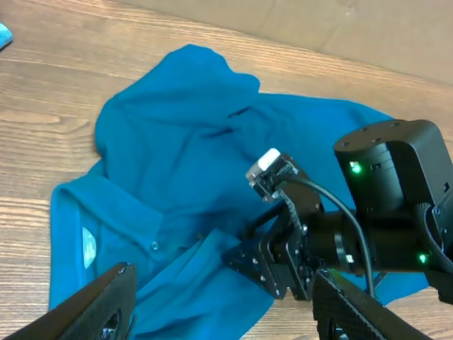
Laterally, the collar at (76, 212) lies away from the gripper tips by 7.2 inches left.
Along the camera's viewing axis, the collar at (76, 212) is 14.6 inches out.
